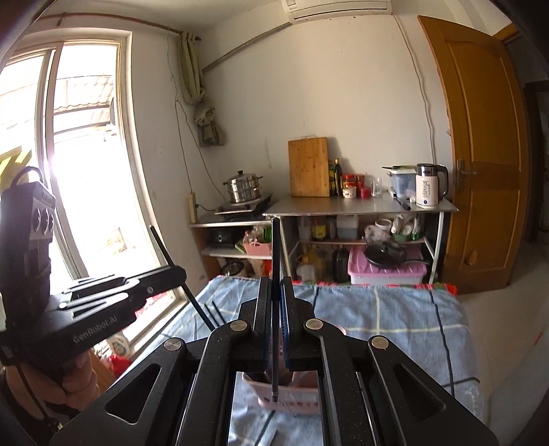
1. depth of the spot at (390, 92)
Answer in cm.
approx. 108.8 centimetres
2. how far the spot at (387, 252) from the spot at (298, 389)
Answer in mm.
approx. 1193 millimetres
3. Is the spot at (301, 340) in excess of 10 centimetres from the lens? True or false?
false
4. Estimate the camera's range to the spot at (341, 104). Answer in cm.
approx. 127.9 centimetres
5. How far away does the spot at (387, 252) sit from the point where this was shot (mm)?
approx. 1195 millimetres
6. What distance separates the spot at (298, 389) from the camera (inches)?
approx. 8.9 inches
